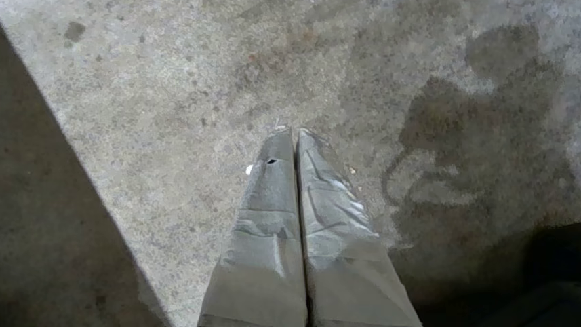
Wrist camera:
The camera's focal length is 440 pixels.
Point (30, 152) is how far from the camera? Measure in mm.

492 mm from the camera.

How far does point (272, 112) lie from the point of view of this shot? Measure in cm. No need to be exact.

Approximately 49 cm.

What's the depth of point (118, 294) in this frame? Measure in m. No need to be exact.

That's 0.54 m.

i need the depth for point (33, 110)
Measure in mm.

It's 481 mm away.

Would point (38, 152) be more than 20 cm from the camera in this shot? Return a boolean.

True

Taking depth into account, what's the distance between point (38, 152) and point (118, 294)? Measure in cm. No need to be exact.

Straight line: 20 cm.

